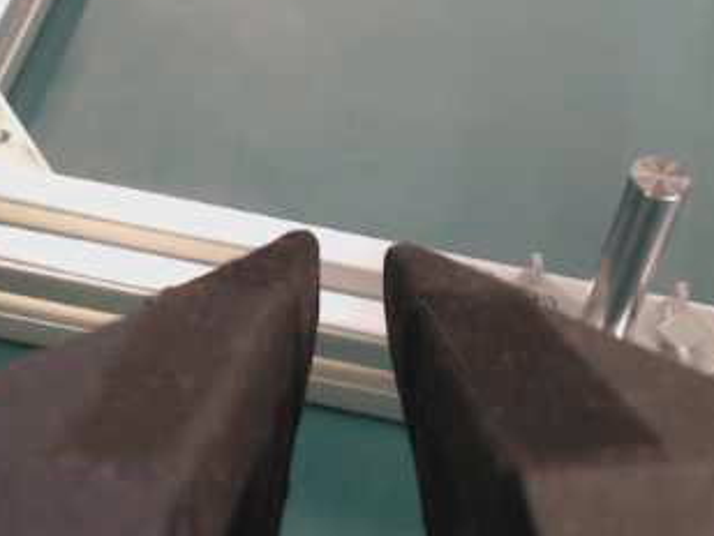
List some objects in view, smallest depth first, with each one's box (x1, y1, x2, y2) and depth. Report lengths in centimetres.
- metal rod: [585, 157, 691, 337], 31.1 cm
- metal bracket: [515, 252, 566, 312], 35.1 cm

